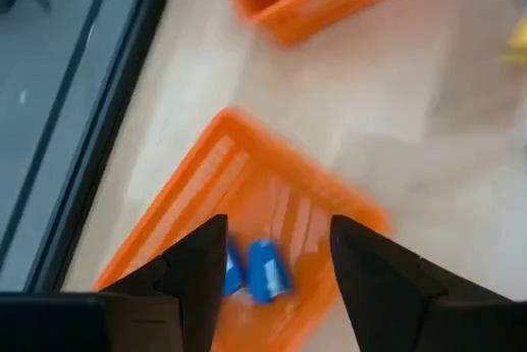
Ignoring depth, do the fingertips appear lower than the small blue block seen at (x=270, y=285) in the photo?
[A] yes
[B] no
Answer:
B
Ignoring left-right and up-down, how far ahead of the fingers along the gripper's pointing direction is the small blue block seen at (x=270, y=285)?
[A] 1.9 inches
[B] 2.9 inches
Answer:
B
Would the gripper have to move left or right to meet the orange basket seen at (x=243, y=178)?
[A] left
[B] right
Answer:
A
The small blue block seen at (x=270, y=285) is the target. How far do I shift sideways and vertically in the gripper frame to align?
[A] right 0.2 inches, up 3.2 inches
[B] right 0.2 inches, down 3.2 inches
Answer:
B
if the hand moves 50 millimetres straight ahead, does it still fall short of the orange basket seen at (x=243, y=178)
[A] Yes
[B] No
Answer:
A
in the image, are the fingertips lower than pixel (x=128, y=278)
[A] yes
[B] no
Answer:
B
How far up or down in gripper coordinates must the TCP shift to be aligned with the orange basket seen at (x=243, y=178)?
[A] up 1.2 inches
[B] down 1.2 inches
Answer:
B
